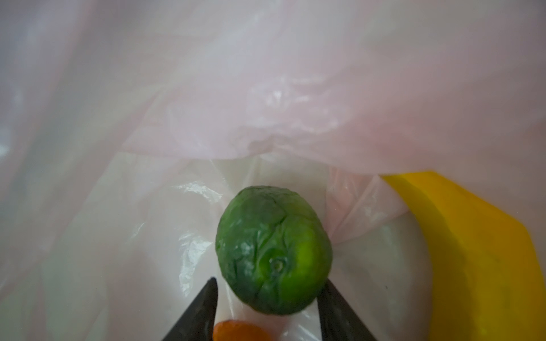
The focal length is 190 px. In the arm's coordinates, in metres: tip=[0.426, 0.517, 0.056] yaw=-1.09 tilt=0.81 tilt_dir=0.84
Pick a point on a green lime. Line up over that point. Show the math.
Green lime: at (273, 253)
Where the gripper would land: (265, 290)
Error right in the picture ≈ 0.011 m
Error up in the picture ≈ 0.018 m
Picture right, in the arm's axes = (cos(yaw), sin(yaw)) = (cos(-1.09), sin(-1.09)) = (0.462, -0.887)
Picture up, in the arm's axes = (-sin(yaw), cos(yaw)) = (0.887, 0.462)
Move = error right × picture right + error up × picture up = 0.011 × (0.462, -0.887) + 0.018 × (0.887, 0.462) = (0.021, -0.001) m
New position = tip + move = (0.426, 0.517) + (0.021, -0.001) = (0.447, 0.516) m
Length of the move = √(0.021² + (-0.001)²) = 0.021 m
Already lined up (within 0.02 m)? 0.021 ≥ 0.02, so no
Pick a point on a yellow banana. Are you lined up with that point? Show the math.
Yellow banana: at (473, 251)
Where the gripper would land: (265, 290)
Error right in the picture ≈ 0.086 m
Error up in the picture ≈ 0.018 m
Picture right, in the arm's axes = (cos(yaw), sin(yaw)) = (cos(-1.09), sin(-1.09)) = (0.462, -0.887)
Picture up, in the arm's axes = (-sin(yaw), cos(yaw)) = (0.887, 0.462)
Move = error right × picture right + error up × picture up = 0.086 × (0.462, -0.887) + 0.018 × (0.887, 0.462) = (0.056, -0.068) m
New position = tip + move = (0.426, 0.517) + (0.056, -0.068) = (0.482, 0.449) m
Length of the move = √(0.056² + (-0.068)²) = 0.088 m
Lined up (within 0.02 m)? 0.088 ≥ 0.02, so no
